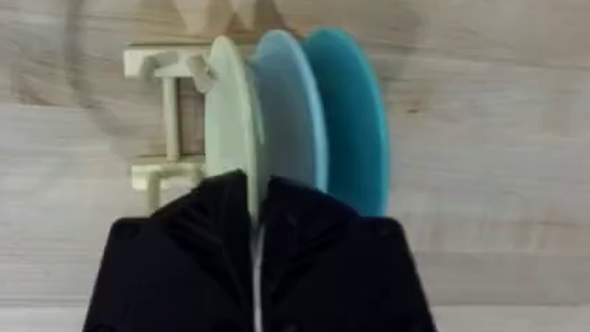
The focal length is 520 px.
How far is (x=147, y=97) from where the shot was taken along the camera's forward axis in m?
0.29

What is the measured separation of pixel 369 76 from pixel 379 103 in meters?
0.01

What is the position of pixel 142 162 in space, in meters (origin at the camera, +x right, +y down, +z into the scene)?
(-0.090, -0.002, 0.299)

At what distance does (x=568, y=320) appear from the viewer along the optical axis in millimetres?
432

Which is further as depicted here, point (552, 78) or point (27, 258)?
point (552, 78)

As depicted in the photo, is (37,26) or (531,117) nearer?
(37,26)

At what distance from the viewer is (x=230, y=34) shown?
293 mm

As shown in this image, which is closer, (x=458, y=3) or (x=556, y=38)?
(x=458, y=3)

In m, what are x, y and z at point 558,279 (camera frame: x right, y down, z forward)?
(0.200, 0.087, 0.415)

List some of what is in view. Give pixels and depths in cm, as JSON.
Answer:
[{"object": "dish rack", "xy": [172, 121], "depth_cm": 29.5}]

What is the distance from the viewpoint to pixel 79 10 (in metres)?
0.27

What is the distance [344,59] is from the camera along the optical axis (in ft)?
0.76

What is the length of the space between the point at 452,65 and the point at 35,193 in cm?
26.9

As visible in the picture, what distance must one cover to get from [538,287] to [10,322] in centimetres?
38.1

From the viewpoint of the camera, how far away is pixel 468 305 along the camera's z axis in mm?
404

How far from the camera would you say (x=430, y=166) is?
1.165 feet

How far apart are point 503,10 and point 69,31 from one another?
259 mm

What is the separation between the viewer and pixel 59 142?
11.51 inches
